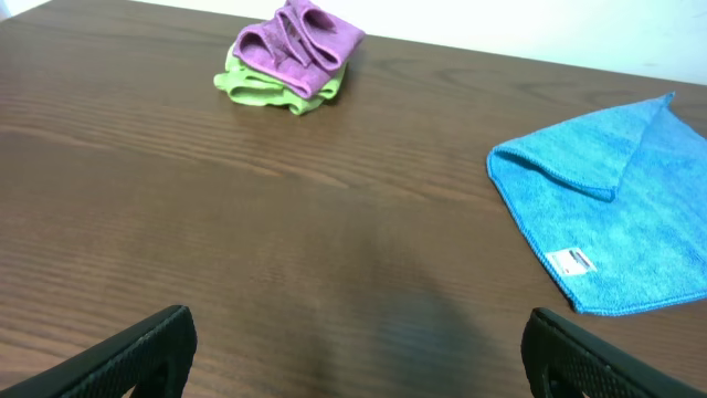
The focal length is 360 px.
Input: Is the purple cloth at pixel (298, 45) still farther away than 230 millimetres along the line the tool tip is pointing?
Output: yep
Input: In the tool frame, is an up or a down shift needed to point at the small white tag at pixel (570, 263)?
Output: down
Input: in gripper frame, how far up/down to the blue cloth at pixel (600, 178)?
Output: down by 5.8 centimetres
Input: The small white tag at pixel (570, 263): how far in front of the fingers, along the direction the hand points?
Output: 16.0 centimetres
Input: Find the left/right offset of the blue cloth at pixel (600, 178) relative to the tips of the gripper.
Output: right by 23.2 centimetres
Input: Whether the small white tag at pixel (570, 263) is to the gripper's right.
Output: yep
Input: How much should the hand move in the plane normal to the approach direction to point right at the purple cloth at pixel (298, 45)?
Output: left by 5.8 centimetres; up by 5.2 centimetres
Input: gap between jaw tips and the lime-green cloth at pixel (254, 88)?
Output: 33.5 centimetres
